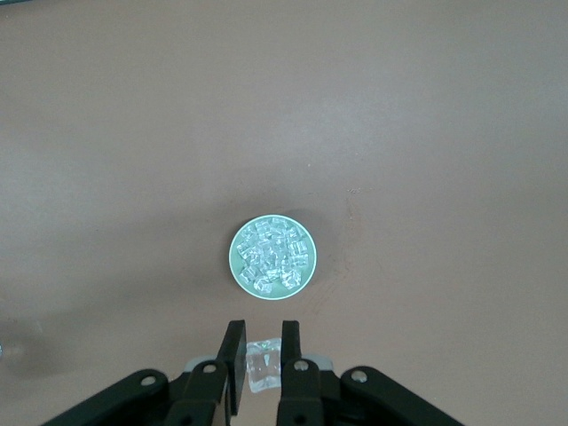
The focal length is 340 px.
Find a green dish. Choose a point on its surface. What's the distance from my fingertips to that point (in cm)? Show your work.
Where the fingertips would meet: pixel (263, 339), depth ~ 16.4 cm
Green dish: pixel (233, 257), depth ~ 53.3 cm
Ahead = object depth - fingertip depth = 53.3 - 16.4 = 36.9 cm
Right of the fingertips ~ -7.0 cm
Down from the fingertips ~ 0.8 cm
Distance = sqrt(ahead**2 + right**2 + down**2) = sqrt(36.9**2 + (-7.0)**2 + 0.8**2) = 37.6 cm
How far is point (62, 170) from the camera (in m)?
0.553
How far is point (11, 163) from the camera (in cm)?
55.0
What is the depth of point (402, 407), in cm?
9.4
